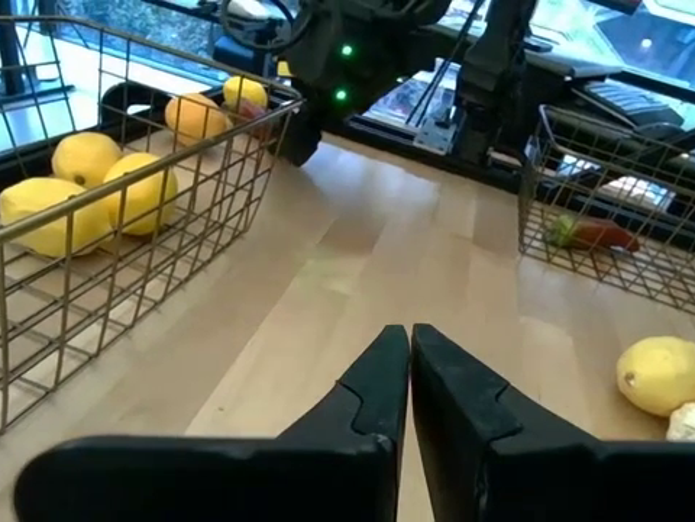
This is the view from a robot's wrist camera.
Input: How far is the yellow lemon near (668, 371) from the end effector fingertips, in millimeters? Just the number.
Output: 284
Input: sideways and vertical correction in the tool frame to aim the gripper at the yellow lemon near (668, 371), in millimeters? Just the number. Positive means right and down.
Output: (193, 117)
